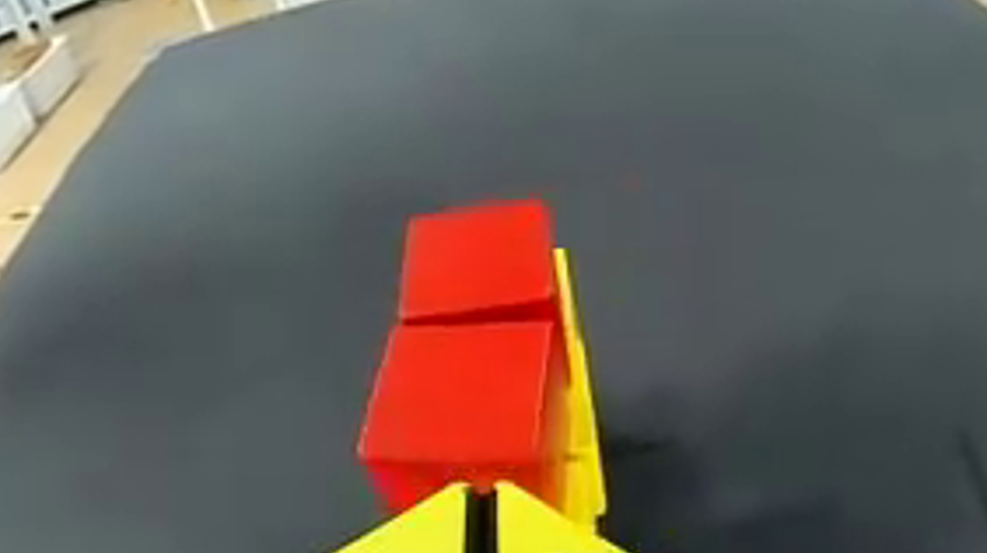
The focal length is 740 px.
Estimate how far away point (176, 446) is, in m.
0.275
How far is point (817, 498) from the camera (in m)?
0.207
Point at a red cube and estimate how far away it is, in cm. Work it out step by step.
Position in the image: (474, 264)
Endpoints: (404, 262), (551, 262)
Size in the image = 551 − 404 = 147 px
Real size ≈ 3.0 cm
Depth = focal length × real size ÷ size in the image = 740 × 3.0 ÷ 147 = 15.1 cm
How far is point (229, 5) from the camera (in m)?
3.214
